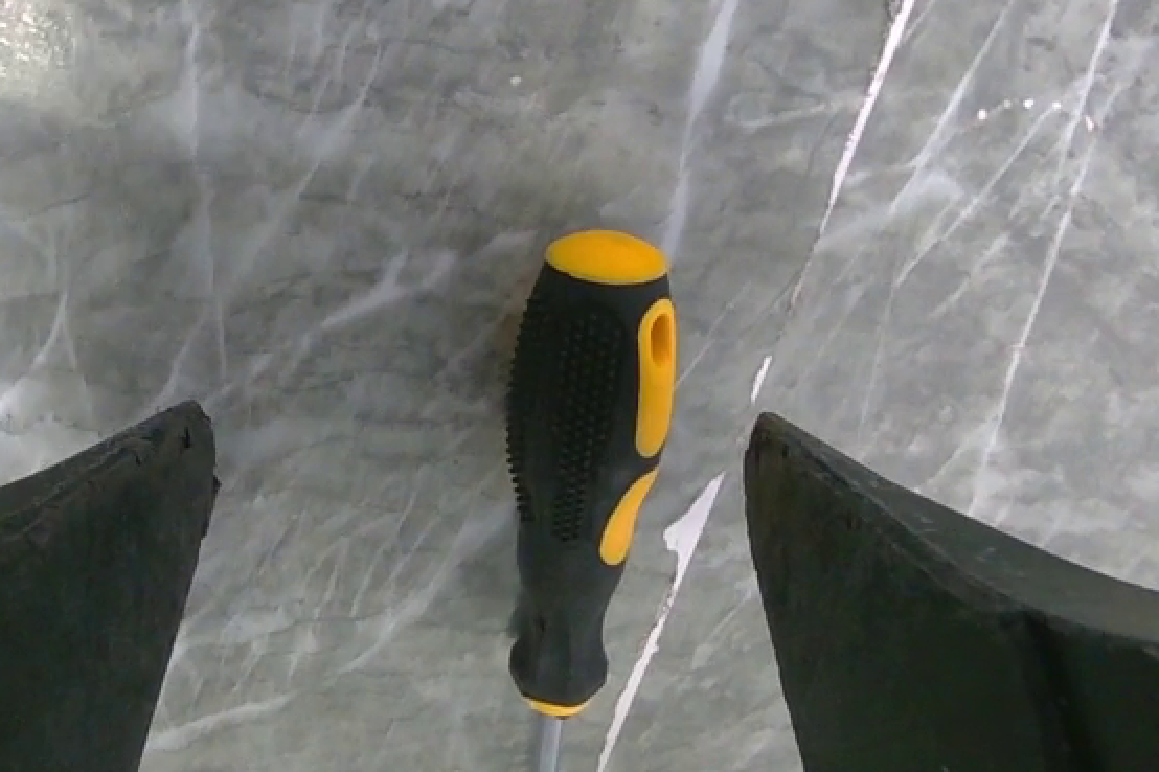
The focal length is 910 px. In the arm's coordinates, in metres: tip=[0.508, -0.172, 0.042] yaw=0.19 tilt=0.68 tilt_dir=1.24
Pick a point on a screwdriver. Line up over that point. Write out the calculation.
Screwdriver: pixel (593, 365)
Going straight down, the gripper lands at: (432, 373)
Offset right in the image: about 0.020 m
Offset up in the image: about 0.009 m
Image right, in the arm's axes = (cos(yaw), sin(yaw)) = (cos(0.19), sin(0.19)) = (0.982, 0.189)
Image up, in the arm's axes = (-sin(yaw), cos(yaw)) = (-0.189, 0.982)
Move = offset right * image right + offset up * image up = 0.020 * (0.982, 0.189) + 0.009 * (-0.189, 0.982) = (0.018, 0.013) m
Target = tip + move = (0.508, -0.172) + (0.018, 0.013) = (0.526, -0.159) m
Distance to move = sqrt(0.018^2 + 0.013^2) = 0.022 m
Lined up to begin with (within 0.02 m)? 0.022 >= 0.02, so no
